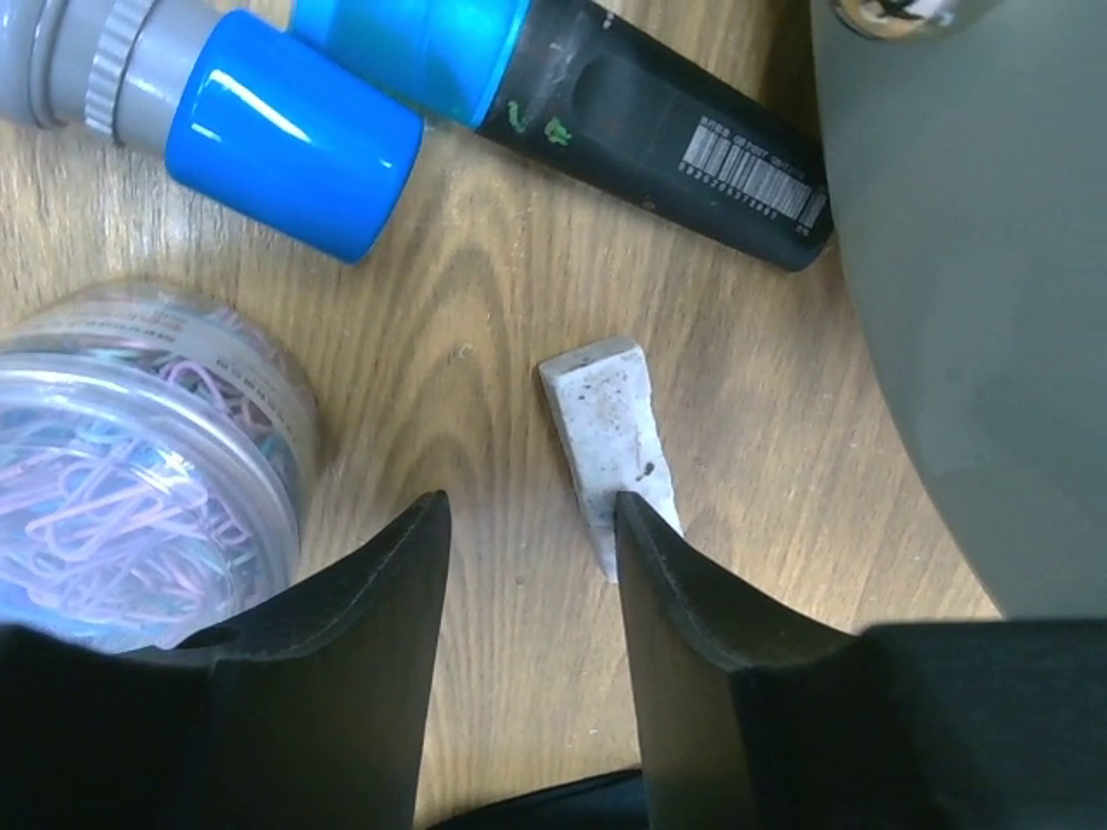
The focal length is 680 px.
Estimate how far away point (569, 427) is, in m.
0.141
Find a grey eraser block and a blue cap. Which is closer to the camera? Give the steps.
Grey eraser block: at (597, 384), depth ≈ 13.9 cm
Blue cap: at (279, 134), depth ≈ 9.6 cm
Depths: 9.6 < 13.9
Answer: blue cap
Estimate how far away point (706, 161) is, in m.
0.124
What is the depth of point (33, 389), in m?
0.082
